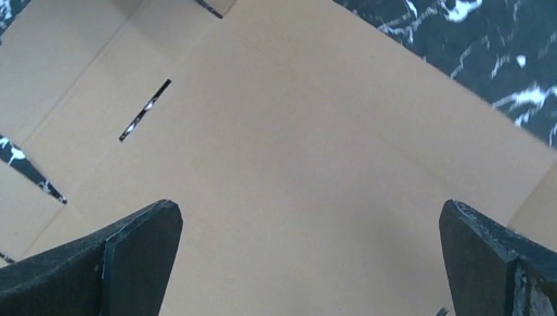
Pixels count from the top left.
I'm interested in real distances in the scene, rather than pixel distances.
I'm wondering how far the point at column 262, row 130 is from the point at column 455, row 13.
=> 15.9 cm.
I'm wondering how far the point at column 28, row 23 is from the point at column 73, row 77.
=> 7.6 cm.
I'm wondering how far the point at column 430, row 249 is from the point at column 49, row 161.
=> 29.6 cm.
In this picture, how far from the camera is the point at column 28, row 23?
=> 42.8 cm.
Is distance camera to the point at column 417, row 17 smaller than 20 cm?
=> No.
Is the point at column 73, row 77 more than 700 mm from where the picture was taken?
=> No.
